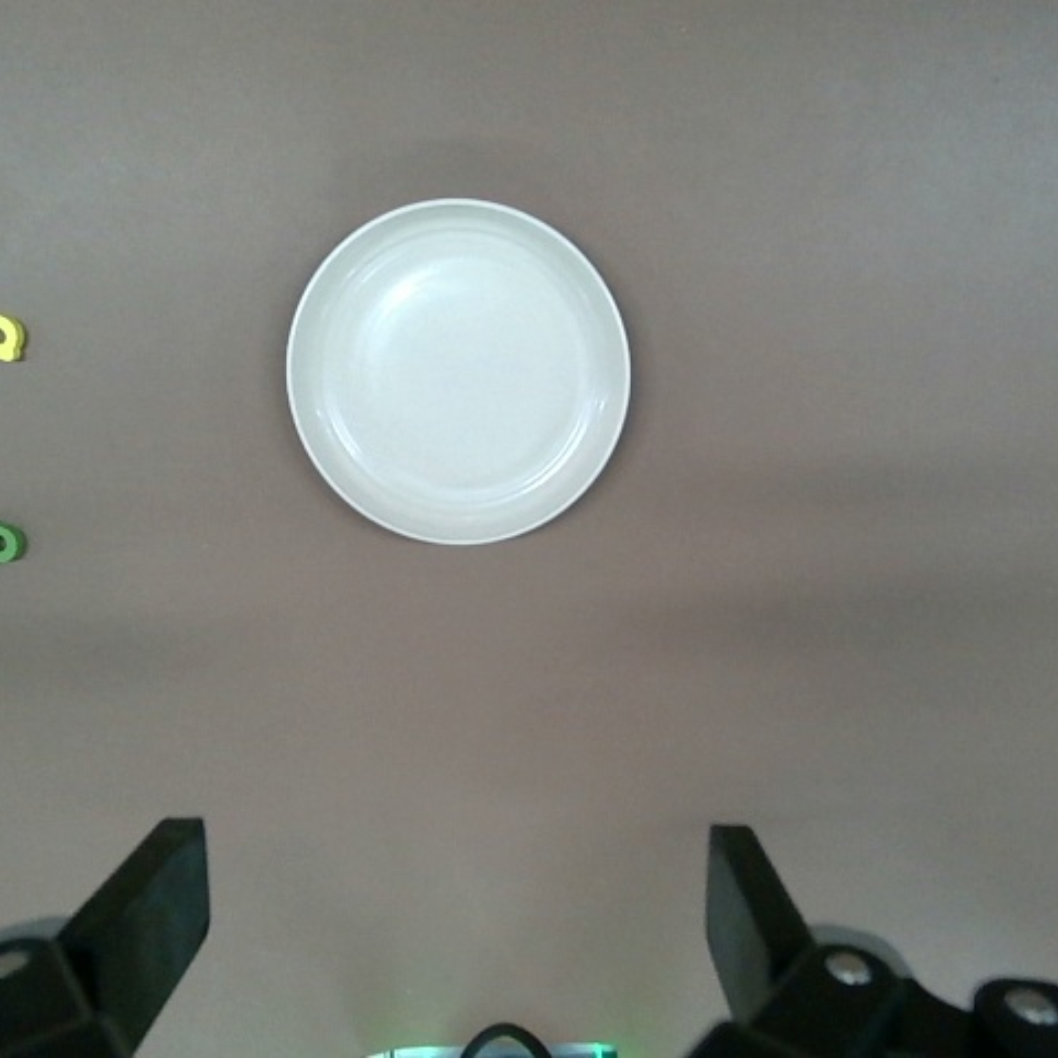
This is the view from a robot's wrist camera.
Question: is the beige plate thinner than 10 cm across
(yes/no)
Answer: No

